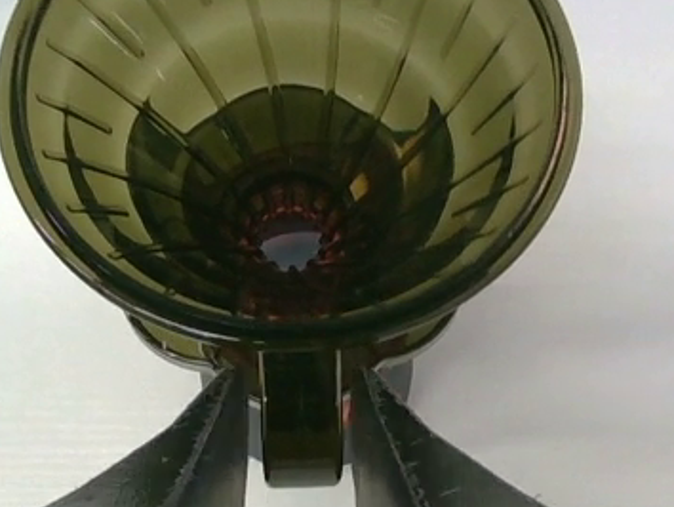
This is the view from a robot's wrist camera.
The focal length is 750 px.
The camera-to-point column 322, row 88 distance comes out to 18.8 cm.
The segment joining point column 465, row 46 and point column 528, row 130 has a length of 2.7 cm.
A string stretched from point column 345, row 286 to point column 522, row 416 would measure 17.0 cm.
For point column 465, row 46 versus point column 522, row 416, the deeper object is point column 522, row 416.
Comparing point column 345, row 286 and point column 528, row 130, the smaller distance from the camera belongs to point column 528, row 130.
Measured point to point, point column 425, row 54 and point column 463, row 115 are 1.7 cm apart.
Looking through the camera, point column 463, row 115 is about 16.9 cm away.
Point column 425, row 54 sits 17.2 cm from the camera.
